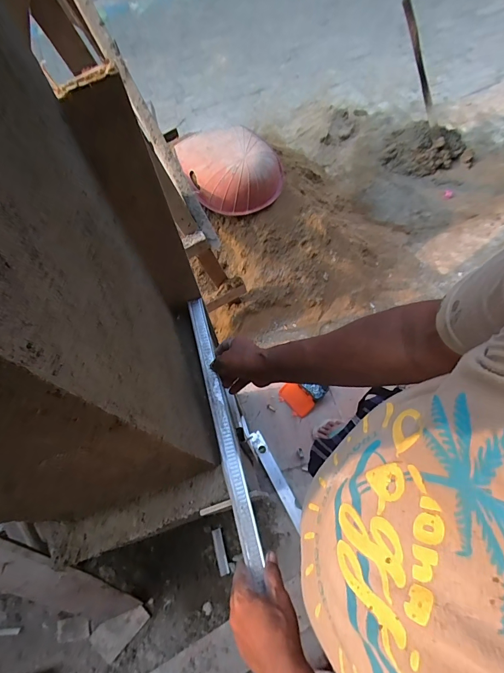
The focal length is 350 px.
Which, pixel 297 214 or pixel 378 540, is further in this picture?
pixel 297 214

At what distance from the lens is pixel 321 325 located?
154.2 centimetres

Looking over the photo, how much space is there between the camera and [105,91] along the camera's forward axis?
1.219 feet

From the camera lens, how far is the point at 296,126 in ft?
7.647

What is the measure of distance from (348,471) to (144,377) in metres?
0.213

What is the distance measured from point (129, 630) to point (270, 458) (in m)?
0.659

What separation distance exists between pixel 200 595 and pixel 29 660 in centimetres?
54.3

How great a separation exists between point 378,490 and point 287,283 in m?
1.337

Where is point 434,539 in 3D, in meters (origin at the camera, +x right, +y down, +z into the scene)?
(0.122, 0.135, 0.235)

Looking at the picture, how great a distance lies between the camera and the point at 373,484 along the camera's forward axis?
0.987ft

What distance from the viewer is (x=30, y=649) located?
1.085 m

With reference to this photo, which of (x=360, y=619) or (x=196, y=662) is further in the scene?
(x=196, y=662)

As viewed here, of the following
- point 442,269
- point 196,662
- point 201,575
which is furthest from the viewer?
point 442,269

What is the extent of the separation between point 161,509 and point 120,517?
6.5 cm

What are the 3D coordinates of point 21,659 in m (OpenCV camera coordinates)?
(-0.706, 0.984, 1.080)

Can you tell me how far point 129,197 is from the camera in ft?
1.572

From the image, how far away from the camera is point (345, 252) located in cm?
162.8

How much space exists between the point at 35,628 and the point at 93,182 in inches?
54.26

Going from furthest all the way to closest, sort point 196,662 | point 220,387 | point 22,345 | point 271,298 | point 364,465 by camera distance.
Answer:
point 271,298 > point 196,662 > point 220,387 > point 364,465 > point 22,345

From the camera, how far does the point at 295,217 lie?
1623 millimetres

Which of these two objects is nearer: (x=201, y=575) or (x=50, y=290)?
(x=50, y=290)

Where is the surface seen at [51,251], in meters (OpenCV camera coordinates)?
(-0.122, -0.052, 0.215)

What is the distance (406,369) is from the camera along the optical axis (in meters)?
0.421
